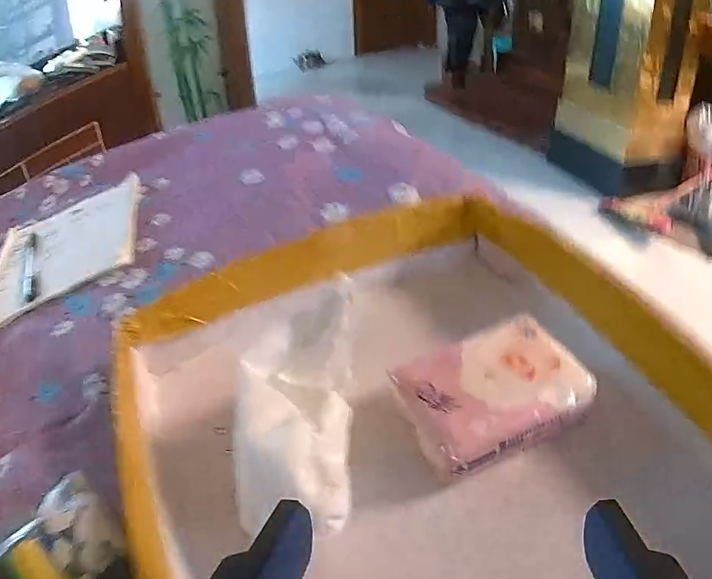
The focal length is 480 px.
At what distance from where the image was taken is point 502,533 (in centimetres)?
16.0

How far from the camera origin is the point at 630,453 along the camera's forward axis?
175mm

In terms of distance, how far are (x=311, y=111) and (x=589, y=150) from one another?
1.75 m

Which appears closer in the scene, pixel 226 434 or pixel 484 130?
pixel 226 434

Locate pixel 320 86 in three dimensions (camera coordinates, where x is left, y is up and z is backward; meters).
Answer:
(0.345, 1.652, -3.650)

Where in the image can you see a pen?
[30, 268]

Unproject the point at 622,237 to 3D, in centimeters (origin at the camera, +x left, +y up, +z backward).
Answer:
(-101.2, 23.9, -164.6)

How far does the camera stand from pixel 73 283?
0.35m

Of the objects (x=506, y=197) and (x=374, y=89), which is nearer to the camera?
(x=506, y=197)

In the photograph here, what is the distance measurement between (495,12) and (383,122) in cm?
287.6

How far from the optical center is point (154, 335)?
0.24 metres

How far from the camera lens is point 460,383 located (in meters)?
0.19

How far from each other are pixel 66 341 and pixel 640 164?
85.42 inches

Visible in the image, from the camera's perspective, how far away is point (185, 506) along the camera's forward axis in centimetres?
18.8

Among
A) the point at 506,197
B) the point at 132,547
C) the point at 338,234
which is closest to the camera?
the point at 132,547

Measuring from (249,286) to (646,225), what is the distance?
185.0 centimetres

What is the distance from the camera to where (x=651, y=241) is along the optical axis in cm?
162.0

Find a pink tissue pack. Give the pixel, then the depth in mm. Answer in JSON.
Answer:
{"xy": [493, 393], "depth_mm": 184}

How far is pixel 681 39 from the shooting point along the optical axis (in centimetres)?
145.8
